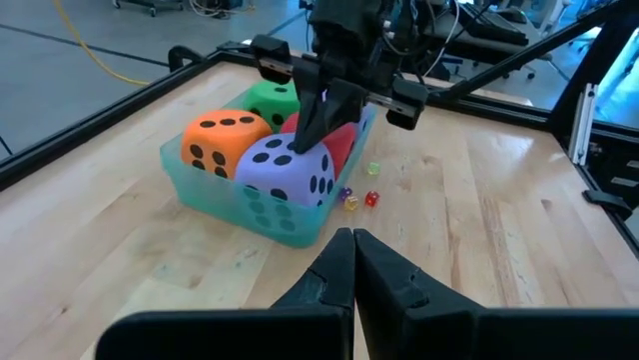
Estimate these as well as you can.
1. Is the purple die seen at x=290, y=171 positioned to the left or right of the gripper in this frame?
Left, that's it.
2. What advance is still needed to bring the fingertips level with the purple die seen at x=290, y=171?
About 0.192 metres along the axis.
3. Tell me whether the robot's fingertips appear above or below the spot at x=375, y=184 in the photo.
In the photo, the robot's fingertips are below the spot at x=375, y=184.
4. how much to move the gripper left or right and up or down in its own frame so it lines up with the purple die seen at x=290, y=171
Shift 0.041 metres left and 0.037 metres down.
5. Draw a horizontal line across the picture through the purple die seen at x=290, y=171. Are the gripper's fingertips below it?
Yes.
